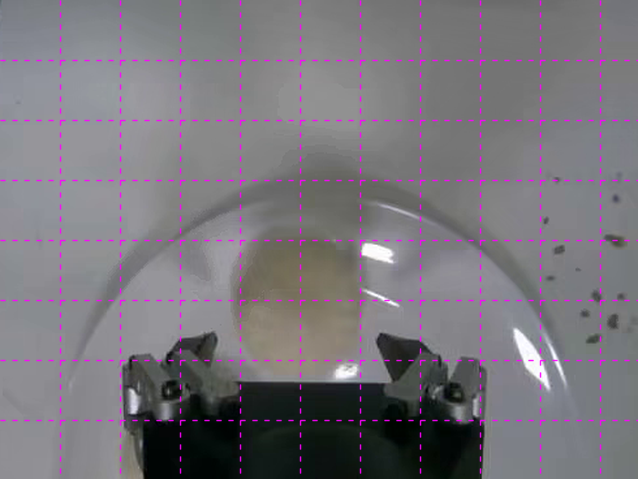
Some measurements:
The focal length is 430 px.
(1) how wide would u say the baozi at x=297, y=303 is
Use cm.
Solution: 8.5 centimeters
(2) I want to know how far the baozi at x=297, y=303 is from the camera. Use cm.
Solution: 28.2 centimeters
